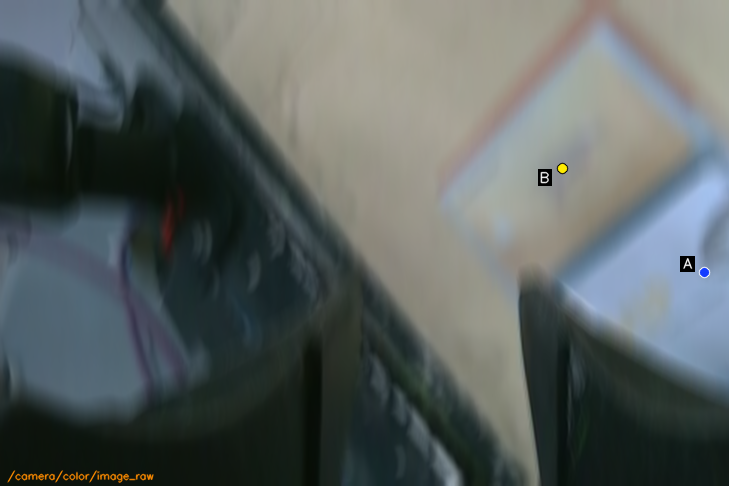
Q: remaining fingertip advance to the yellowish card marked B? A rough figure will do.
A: about 8 cm
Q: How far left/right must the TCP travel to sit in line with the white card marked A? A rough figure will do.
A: 8 cm right
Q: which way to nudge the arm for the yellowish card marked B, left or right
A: right
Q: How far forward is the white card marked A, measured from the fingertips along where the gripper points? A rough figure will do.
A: about 2 cm
